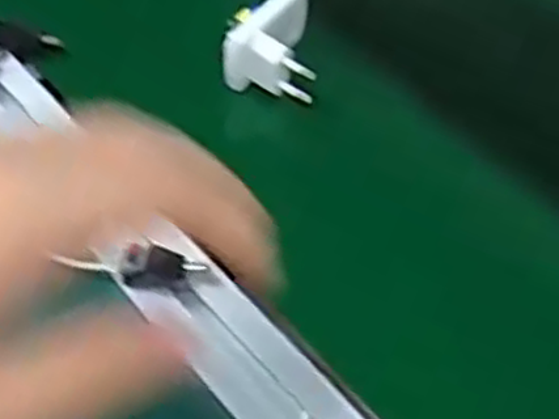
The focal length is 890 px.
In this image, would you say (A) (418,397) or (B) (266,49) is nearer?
(B) (266,49)

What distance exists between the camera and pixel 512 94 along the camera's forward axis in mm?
549

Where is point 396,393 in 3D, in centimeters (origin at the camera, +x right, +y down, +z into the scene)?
(6.9, 11.0, 53.7)

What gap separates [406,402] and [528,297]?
95 millimetres

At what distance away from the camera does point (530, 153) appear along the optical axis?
0.548 meters

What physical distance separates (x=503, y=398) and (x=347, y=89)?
20.4 cm

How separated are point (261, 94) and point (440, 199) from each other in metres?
0.140

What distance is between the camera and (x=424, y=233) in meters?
0.548

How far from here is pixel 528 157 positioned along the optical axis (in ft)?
1.800

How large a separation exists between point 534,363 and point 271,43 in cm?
24.0

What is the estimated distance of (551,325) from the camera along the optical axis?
52.7cm

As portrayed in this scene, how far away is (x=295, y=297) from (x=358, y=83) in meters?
0.136

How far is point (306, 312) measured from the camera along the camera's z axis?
0.543m

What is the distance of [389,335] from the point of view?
1.775 feet

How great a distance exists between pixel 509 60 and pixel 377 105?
0.277ft

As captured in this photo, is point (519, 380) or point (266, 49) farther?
point (519, 380)

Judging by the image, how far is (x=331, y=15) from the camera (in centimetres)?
53.5

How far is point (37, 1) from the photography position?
574 mm

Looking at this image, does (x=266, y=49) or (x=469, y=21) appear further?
(x=469, y=21)

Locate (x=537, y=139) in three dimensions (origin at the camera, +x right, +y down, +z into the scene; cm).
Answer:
(15.6, -4.3, 54.8)

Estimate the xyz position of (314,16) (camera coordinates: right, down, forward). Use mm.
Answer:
(21, -116, 532)
